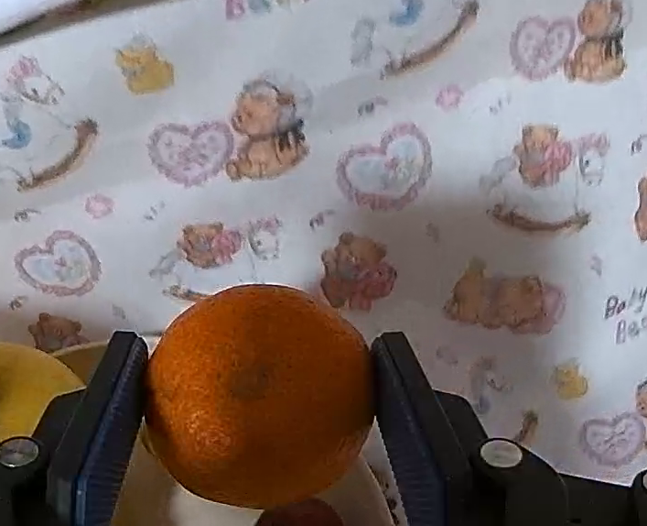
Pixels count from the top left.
Query: At what distance from the camera does point 304,176 appear?
A: 19.8 centimeters B: 14.0 centimeters
Result: A
Query: Depth reading at point 308,194?
A: 33.2 centimeters B: 12.6 centimeters C: 20.4 centimeters
Result: C
Query: Point 308,194 to point 4,273, how far?
A: 5.3 centimeters B: 19.5 centimeters C: 8.2 centimeters D: 12.7 centimeters
Result: D
Query: Compute the depth of point 4,273 in camera coordinates.
A: 11.3 centimeters B: 20.1 centimeters C: 3.6 centimeters D: 6.3 centimeters
Result: B
Query: Depth estimate for point 83,461, please.
A: 24.1 centimeters B: 13.5 centimeters C: 7.5 centimeters
Result: C
